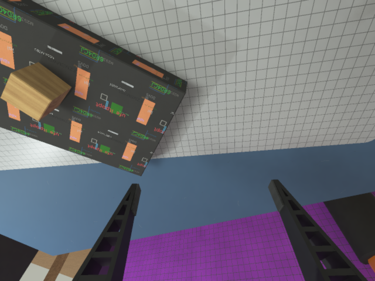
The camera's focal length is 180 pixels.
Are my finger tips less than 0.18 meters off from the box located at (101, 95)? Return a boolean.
true
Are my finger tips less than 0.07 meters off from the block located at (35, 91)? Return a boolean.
false
